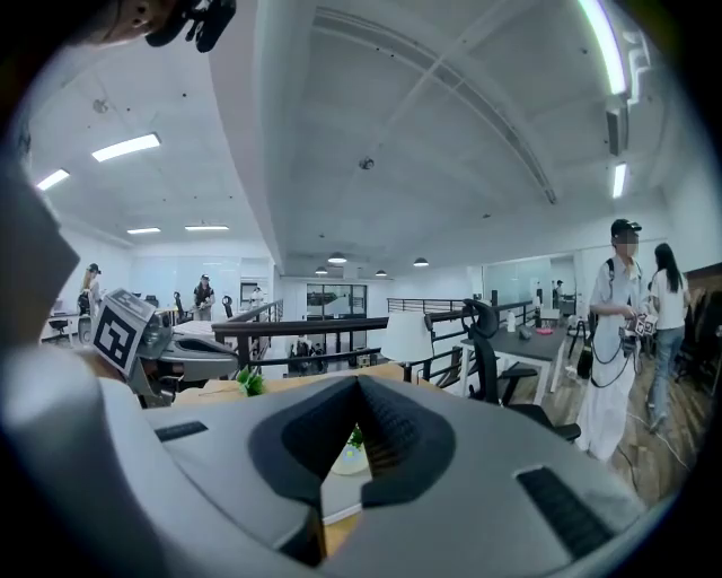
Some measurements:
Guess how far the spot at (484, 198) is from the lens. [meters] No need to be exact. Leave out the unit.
3.07

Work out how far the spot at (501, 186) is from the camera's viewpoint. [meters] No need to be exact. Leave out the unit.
2.59

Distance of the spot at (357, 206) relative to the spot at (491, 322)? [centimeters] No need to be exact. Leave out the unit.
380

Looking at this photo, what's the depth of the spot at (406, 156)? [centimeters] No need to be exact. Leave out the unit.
225

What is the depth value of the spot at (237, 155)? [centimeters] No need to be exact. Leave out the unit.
84

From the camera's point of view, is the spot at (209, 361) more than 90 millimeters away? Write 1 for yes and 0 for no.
1

